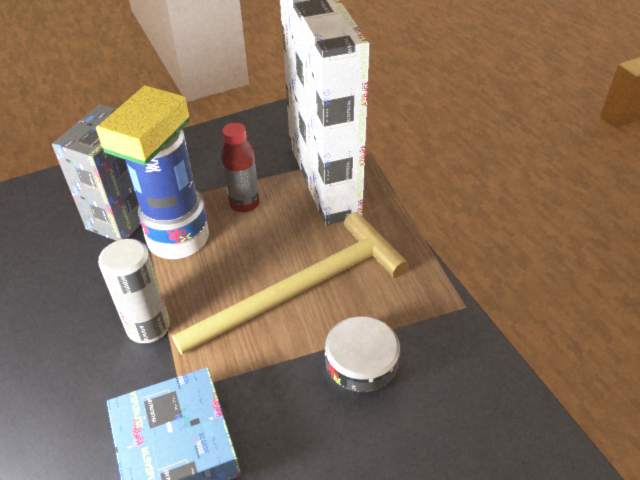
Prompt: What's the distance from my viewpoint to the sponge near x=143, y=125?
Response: Roughly 72.2 centimetres

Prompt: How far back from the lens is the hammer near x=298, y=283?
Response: Roughly 81.2 centimetres

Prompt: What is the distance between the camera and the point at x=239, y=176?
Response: Roughly 88.4 centimetres

